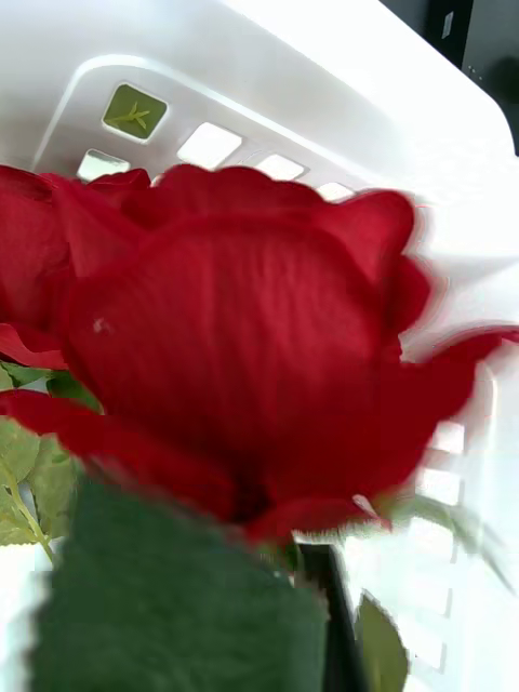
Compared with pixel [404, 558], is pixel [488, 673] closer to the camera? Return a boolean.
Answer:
true
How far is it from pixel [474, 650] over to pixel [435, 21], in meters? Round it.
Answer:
about 1.76 meters
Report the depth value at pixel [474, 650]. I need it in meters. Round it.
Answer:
about 0.18 meters
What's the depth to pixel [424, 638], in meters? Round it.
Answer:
about 0.20 meters
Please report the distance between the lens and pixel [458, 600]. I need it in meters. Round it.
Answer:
about 0.19 meters
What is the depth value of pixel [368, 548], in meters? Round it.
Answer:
about 0.23 meters
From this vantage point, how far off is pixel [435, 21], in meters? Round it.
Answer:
about 1.37 meters
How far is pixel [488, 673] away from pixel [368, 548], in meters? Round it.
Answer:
about 0.07 meters
